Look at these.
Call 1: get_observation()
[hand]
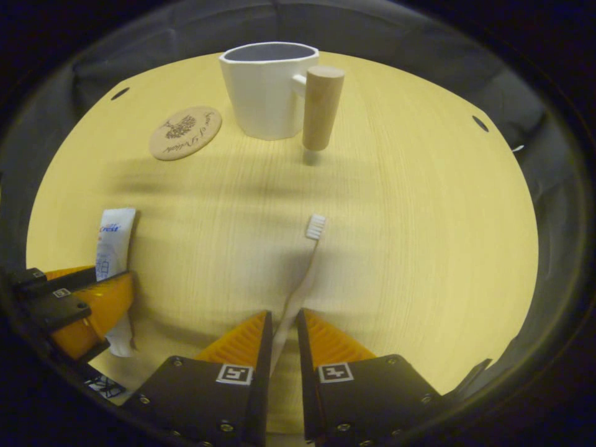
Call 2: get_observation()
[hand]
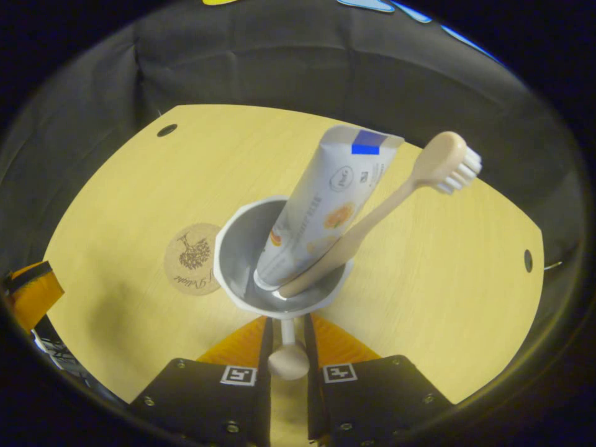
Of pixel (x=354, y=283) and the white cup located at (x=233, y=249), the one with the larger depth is pixel (x=354, y=283).
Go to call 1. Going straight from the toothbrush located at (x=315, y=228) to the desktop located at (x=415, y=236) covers 4 in.
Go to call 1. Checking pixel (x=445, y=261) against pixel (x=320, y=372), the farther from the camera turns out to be pixel (x=445, y=261).
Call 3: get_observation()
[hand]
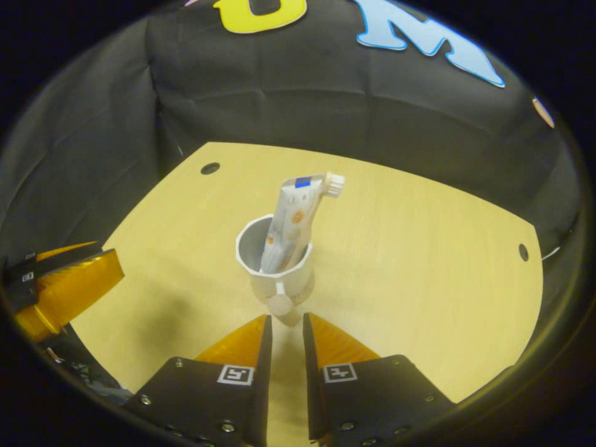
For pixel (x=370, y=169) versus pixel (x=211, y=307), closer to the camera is pixel (x=211, y=307).
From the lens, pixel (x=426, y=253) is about 14 in away.
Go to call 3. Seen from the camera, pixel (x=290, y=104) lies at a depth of 19 in.
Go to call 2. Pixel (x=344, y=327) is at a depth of 7 in.
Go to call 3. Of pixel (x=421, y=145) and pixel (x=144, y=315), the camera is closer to pixel (x=144, y=315).
